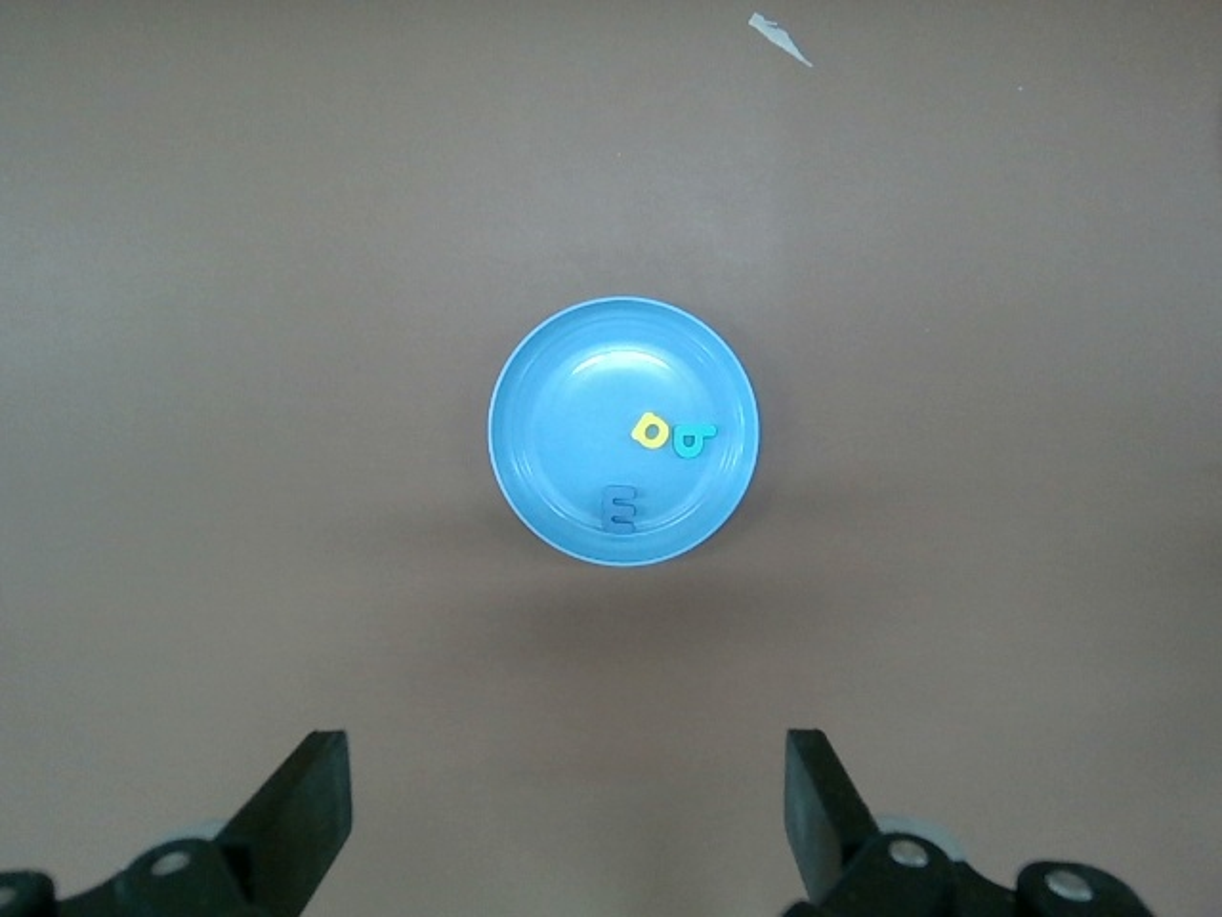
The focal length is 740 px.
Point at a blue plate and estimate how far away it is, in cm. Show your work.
Position in the image: (621, 419)
Endpoints: (489, 430), (757, 430)
Span in pixels = 757 - 489 = 268 px
Physical span ≈ 19.6 cm
Depth = focal length · physical span / span in pixels = 740 · 19.6 / 268 = 54.1 cm
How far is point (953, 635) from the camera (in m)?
0.577
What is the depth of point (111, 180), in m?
0.550
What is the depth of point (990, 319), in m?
0.542
